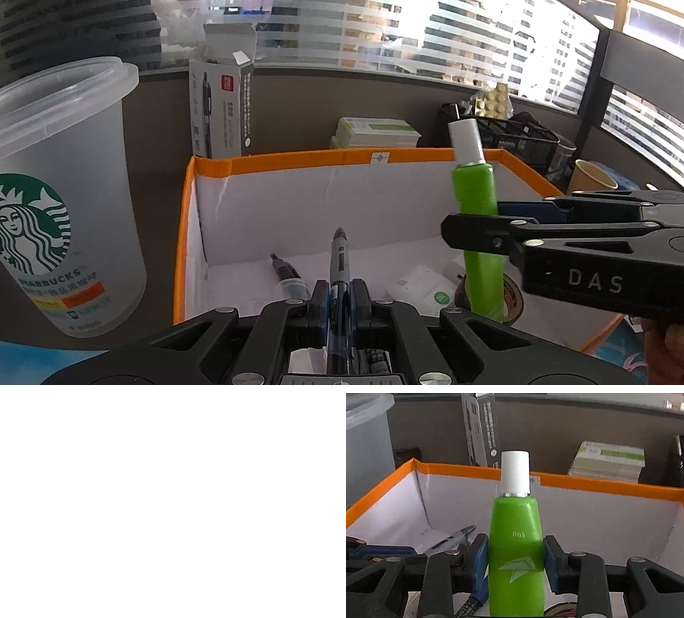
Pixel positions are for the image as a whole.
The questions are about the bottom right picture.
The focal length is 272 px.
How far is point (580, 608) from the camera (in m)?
0.06
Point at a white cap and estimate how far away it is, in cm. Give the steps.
Position in the image: (515, 473)
Edge pixels: (515, 451), (515, 494)
Apparent size = 494 − 451 = 43 px
True size ≈ 2.2 cm
Depth = focal length × true size ÷ apparent size = 272 × 2.2 ÷ 43 = 13.9 cm
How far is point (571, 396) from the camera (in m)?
0.37
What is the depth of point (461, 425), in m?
0.46
